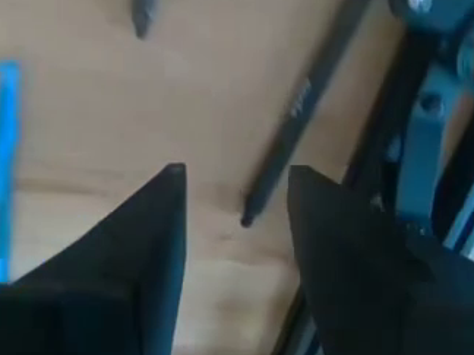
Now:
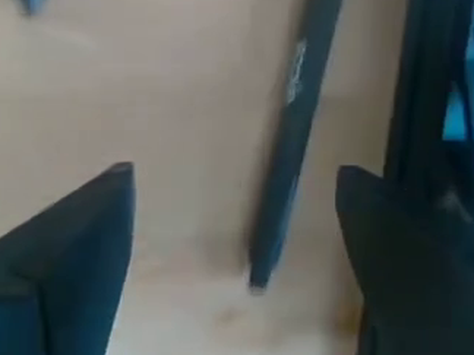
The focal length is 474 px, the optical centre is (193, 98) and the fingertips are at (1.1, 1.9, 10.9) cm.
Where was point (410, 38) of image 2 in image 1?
[382, 93]
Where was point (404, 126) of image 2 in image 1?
[362, 148]
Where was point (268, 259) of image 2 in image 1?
[255, 209]
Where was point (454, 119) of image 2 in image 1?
[393, 150]
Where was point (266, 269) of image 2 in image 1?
[253, 214]
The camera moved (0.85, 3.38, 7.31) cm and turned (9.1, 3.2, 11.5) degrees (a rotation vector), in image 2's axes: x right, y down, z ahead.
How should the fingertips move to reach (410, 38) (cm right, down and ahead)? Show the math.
Match in image 1: (382, 93)
Lens distortion: small
Without the rotation = (382, 93) rotated by (-9.1, -3.2, -11.5) degrees = (356, 133)
Shift in y = 133 - 38 = 95 px
Pixels from centre = 133 - 98 = 35 px
Depth = (focal length * move down - pixels from centre * move ahead) / shift = (474 * 3.38 - 35 * 7.31) / 95 = (1602.12 - 255.85) / 95 = 1346.27 / 95 = 14.2 cm
Right of the camera = (x - centre x) * depth / focal length = (410 - 193) * 14.2 / 474 = 6.5 cm
Down from the camera = (y - centre y) * depth / focal length = (38 - 98) * 14.2 / 474 = -1.8 cm
From the fingertips = (right, down, depth) - fingertips = (6.5, -1.8, 14.2) - (1.1, 1.9, 10.9) = (5.4, -3.7, 3.3) cm
Between the fingers? no
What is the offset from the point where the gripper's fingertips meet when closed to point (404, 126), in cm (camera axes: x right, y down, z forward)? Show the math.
Match in image 1: (362, 148)
Lens distortion: small
Without the rotation = (362, 148) rotated by (-9.1, -3.2, -11.5) degrees = (351, 191)
Shift in y = 191 - 126 = 65 px
Pixels from centre = 191 - 98 = 93 px
Depth = (focal length * move down - pixels from centre * move ahead) / shift = (474 * 3.38 - 93 * 7.31) / 65 = (1602.12 - 679.83) / 65 = 922.29 / 65 = 14.2 cm
Right of the camera = (x - centre x) * depth / focal length = (404 - 193) * 14.2 / 474 = 6.3 cm
Down from the camera = (y - centre y) * depth / focal length = (126 - 98) * 14.2 / 474 = 0.8 cm
From the fingertips = (right, down, depth) - fingertips = (6.3, 0.8, 14.2) - (1.1, 1.9, 10.9) = (5.2, -1.1, 3.3) cm
Between the fingers? no
